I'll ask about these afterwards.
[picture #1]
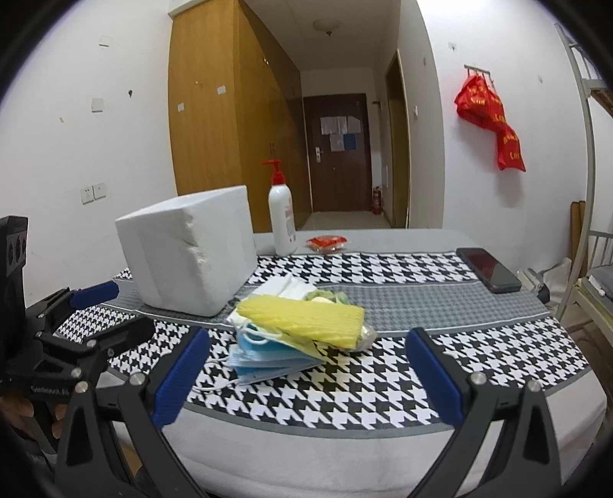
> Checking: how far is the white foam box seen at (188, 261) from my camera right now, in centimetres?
27.4
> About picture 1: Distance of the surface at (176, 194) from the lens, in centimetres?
154.5
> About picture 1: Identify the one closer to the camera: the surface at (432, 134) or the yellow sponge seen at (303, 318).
yellow sponge seen at (303, 318)
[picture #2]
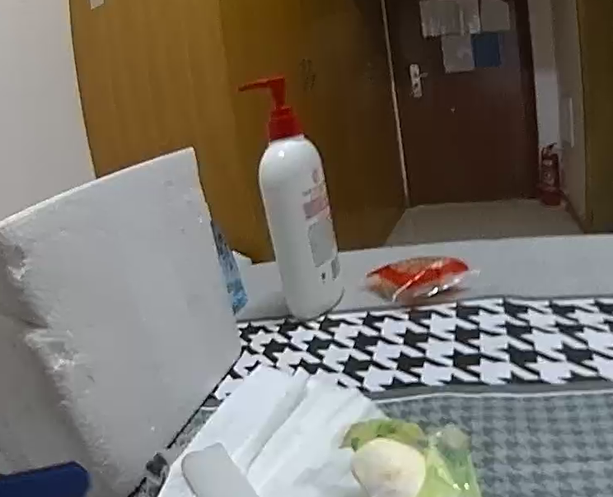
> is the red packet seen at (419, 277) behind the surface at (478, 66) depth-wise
No
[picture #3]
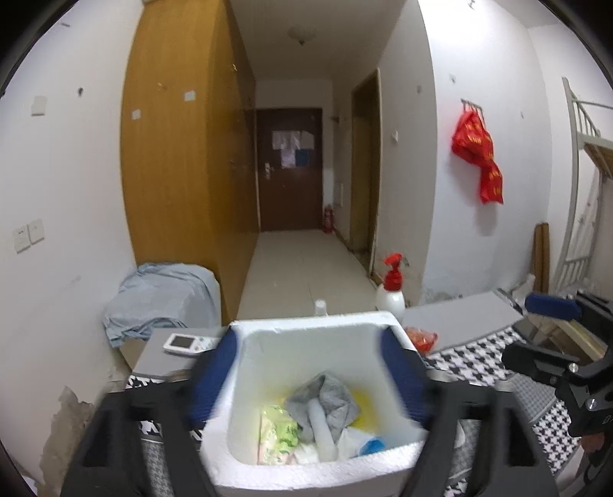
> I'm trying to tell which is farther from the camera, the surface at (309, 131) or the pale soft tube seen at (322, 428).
surface at (309, 131)
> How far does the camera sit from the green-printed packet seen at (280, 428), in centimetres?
22.0
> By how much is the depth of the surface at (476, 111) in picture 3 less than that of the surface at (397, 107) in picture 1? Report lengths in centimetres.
118.1
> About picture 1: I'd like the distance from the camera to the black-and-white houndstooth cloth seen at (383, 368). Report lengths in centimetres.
20.9
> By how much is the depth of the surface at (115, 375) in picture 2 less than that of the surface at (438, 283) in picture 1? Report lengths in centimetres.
7.8
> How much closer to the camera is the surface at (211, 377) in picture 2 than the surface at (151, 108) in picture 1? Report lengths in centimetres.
77.0
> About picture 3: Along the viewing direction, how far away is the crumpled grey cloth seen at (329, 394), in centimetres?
24.2
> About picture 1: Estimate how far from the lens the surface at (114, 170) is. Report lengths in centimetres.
94.4
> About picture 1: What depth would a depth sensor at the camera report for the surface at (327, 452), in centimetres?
13.5
